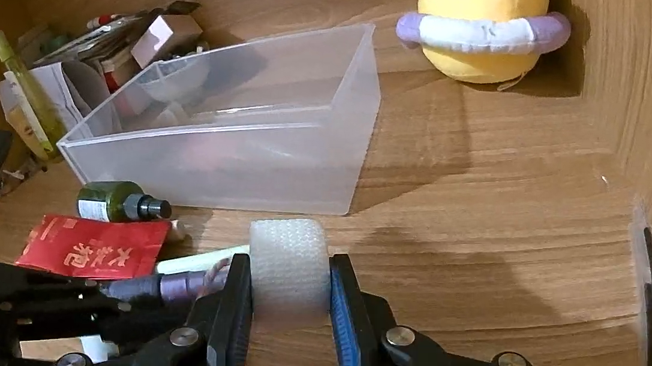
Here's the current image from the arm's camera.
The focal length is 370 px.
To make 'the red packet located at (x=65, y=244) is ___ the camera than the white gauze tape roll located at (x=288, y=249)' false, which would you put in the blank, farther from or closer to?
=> Closer to
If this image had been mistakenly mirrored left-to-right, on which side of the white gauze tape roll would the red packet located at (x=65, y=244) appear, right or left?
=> Right
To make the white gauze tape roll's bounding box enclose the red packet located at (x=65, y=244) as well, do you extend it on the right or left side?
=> Left
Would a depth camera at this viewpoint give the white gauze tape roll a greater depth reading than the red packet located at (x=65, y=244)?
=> No
